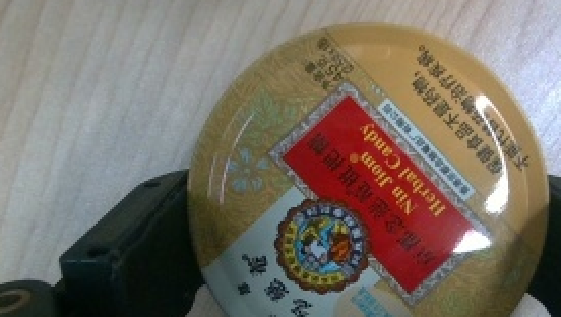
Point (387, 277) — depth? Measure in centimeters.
approx. 7.3 cm
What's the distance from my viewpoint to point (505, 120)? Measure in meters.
approx. 0.074 m
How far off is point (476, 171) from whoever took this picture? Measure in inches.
approx. 2.9 in
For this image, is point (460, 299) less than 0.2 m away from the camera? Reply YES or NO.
YES
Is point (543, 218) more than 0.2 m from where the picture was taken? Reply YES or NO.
NO
